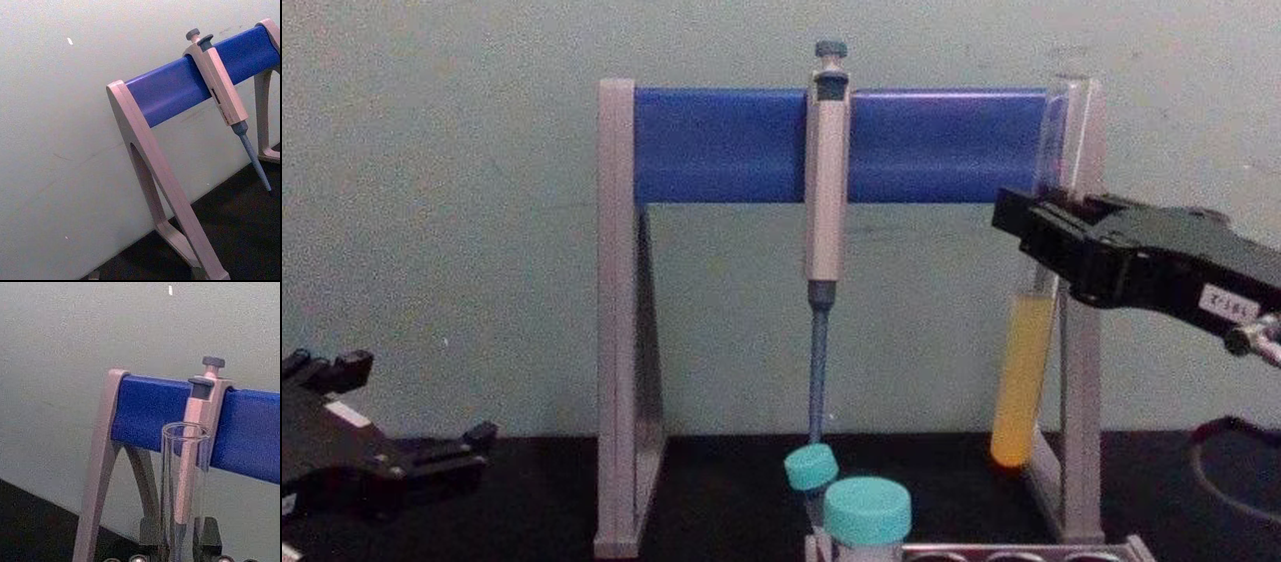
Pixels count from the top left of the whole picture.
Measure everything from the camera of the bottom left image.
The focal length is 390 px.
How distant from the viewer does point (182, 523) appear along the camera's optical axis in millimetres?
136

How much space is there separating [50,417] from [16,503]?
0.175 metres

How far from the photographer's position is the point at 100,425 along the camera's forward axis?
0.410 m

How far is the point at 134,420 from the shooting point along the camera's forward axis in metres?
0.389

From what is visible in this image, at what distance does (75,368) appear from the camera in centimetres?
62.1

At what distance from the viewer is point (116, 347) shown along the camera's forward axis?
55.0 centimetres

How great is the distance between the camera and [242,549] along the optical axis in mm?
472

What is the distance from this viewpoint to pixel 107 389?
0.410 meters

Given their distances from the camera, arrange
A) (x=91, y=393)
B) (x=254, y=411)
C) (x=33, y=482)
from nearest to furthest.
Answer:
1. (x=254, y=411)
2. (x=91, y=393)
3. (x=33, y=482)

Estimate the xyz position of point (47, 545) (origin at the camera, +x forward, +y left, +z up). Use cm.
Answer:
(59.1, 13.6, -18.2)

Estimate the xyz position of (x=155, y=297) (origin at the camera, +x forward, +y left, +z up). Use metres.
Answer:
(0.488, -0.020, 0.158)

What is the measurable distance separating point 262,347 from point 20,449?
0.532m

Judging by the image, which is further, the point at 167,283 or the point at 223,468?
the point at 167,283

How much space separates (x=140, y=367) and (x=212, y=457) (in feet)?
0.771

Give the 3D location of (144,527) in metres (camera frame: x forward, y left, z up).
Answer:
(0.150, -0.002, -0.040)

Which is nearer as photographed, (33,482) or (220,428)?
(220,428)

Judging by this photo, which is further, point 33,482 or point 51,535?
point 33,482

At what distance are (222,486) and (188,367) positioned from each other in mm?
151

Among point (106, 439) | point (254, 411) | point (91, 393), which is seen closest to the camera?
point (254, 411)

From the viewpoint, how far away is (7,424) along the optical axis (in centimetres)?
78.9

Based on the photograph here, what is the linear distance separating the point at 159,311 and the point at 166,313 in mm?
12

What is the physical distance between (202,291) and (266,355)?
10.7 cm

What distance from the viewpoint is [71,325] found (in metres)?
0.603
